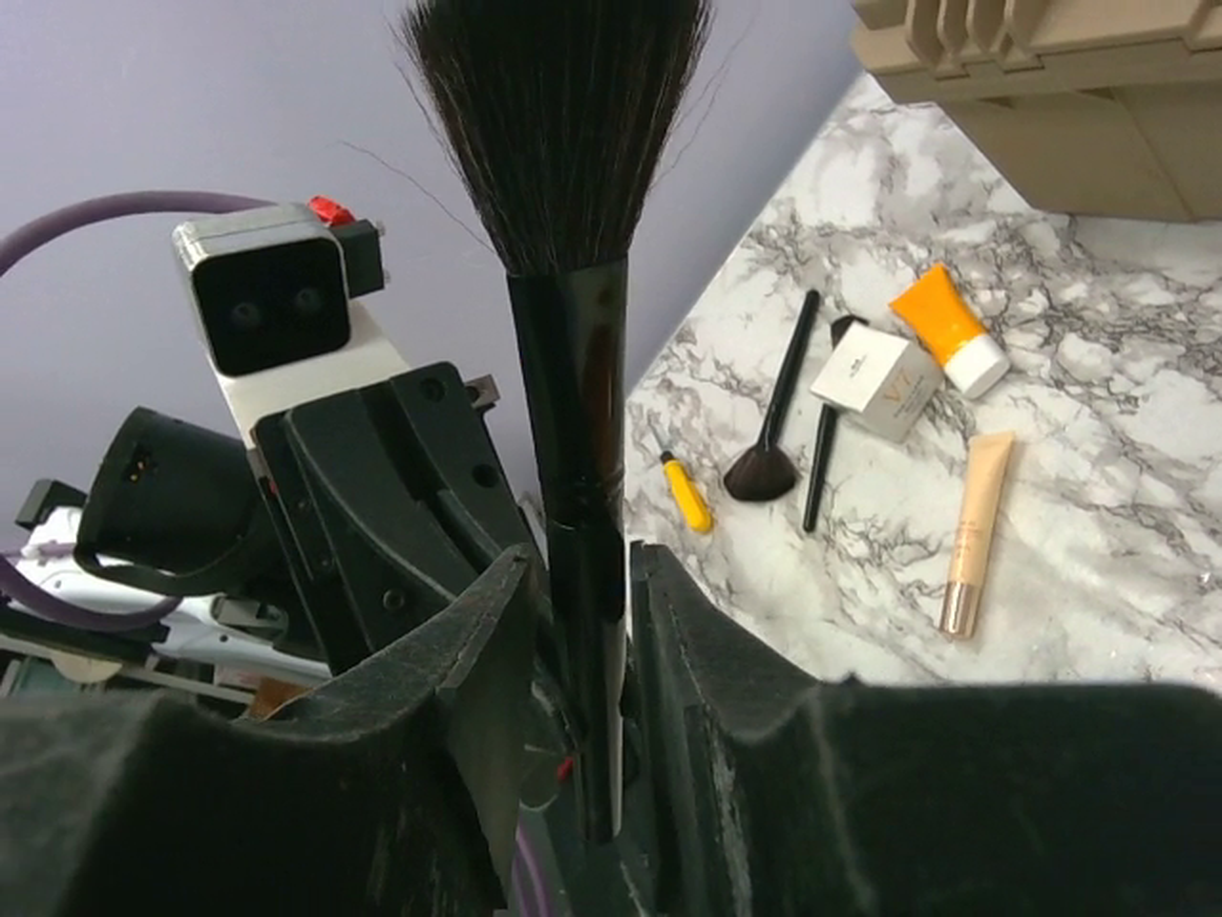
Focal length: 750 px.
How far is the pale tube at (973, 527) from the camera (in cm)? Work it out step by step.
Physical size: about 12.6 cm
Opposite edges: (951, 636), (993, 434)
Size in the image = sqrt((993 - 951)^2 + (636 - 434)^2) = 206 px
Depth = focal length * physical size / size in the image = 750 * 12.6 / 206 = 45.9 cm
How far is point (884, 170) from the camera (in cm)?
63.2
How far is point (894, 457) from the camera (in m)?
0.512
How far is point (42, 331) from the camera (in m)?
0.625
